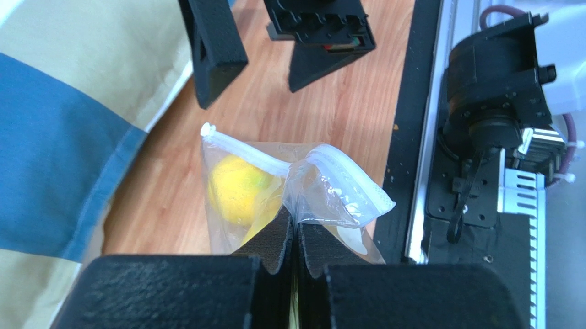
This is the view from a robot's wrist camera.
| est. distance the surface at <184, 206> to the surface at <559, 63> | 386 millimetres |
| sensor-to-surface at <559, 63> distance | 196 millimetres |
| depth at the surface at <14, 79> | 284 millimetres |
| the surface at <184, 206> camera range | 378 millimetres |
